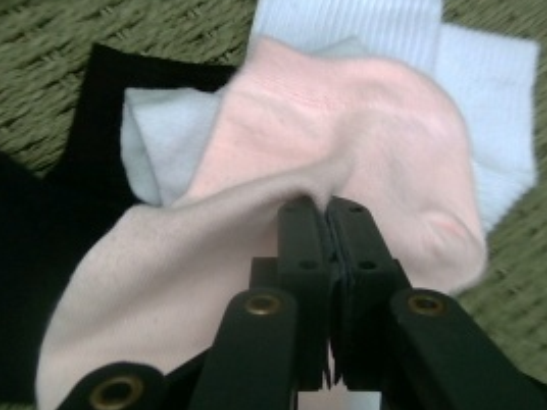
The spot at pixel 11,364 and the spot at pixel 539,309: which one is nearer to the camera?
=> The spot at pixel 11,364.
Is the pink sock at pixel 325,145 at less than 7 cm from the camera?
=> Nope.
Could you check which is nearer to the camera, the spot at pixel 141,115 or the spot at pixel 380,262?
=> The spot at pixel 380,262.
